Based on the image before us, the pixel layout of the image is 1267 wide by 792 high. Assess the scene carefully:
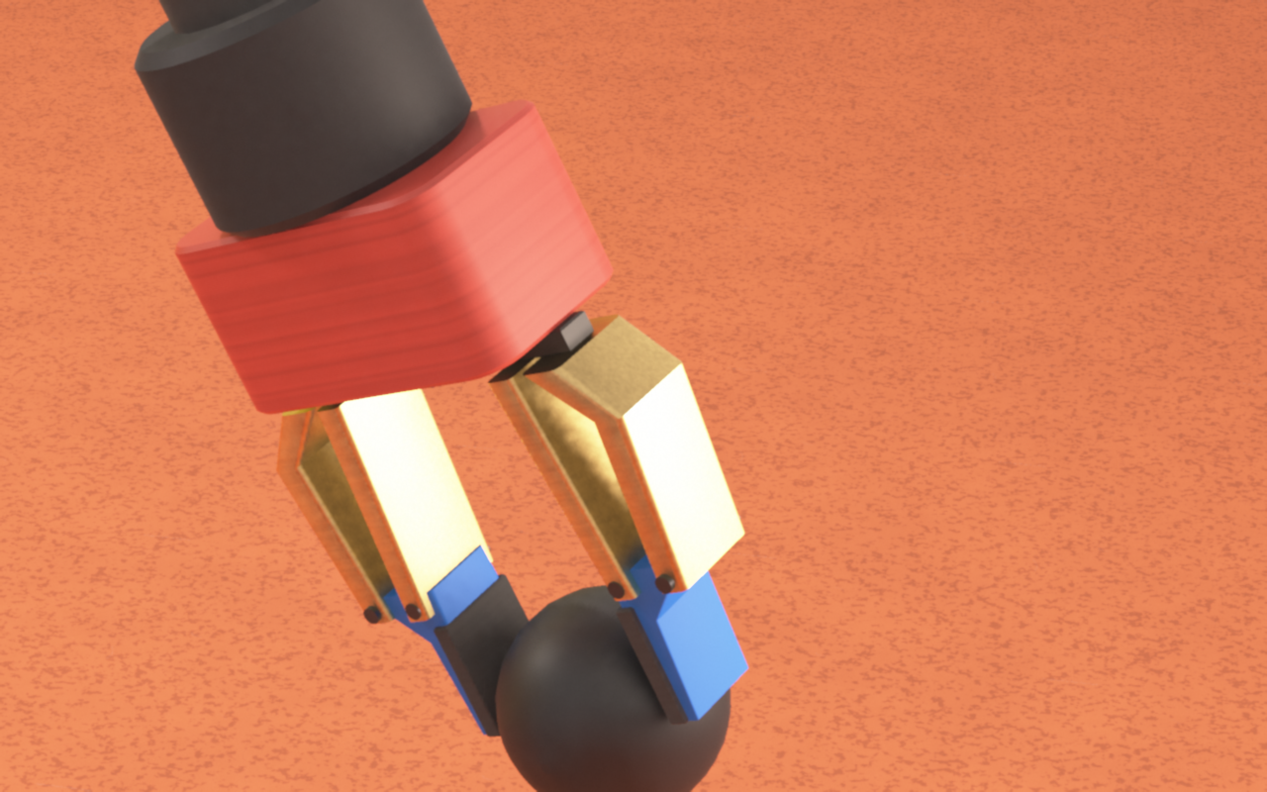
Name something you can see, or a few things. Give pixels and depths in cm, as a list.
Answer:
- ball (595, 707): 83.0 cm

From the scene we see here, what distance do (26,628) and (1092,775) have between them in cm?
48.0

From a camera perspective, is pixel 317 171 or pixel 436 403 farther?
pixel 436 403

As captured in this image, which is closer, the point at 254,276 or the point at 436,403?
the point at 254,276

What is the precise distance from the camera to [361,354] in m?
0.80

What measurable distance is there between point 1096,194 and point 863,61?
14.80 inches

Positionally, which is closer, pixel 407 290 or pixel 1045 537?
pixel 407 290

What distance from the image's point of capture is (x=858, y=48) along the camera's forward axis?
2690 millimetres

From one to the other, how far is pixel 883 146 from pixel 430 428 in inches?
62.31

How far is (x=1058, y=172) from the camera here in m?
2.37

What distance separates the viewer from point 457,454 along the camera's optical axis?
1.82 m

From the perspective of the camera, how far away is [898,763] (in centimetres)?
147.7

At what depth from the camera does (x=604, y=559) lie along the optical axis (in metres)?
0.81

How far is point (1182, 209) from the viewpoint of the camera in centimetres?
228.7

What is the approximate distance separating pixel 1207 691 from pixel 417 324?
0.84 meters

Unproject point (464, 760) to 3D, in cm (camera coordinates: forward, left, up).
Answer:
(147.0, 7.0, -15.1)

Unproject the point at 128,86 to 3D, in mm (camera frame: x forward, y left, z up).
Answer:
(2526, 359, 220)

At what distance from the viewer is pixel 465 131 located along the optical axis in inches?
31.62
